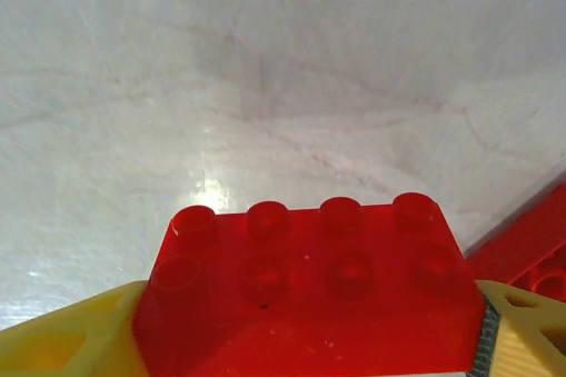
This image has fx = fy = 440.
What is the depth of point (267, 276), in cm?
8.5
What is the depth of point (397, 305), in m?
0.080
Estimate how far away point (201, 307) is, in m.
0.081
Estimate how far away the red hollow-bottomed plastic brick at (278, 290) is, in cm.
8.4
